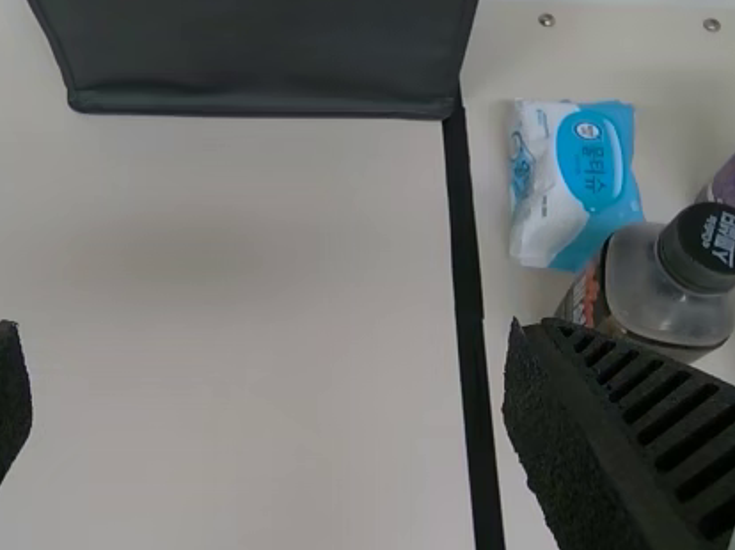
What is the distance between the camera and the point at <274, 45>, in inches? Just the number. 19.4
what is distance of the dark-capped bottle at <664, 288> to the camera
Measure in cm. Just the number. 34.4
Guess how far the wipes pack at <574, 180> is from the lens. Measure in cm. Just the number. 47.2
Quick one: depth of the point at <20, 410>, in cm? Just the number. 10.4
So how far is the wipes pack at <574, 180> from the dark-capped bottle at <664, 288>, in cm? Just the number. 14.6
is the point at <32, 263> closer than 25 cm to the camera No.
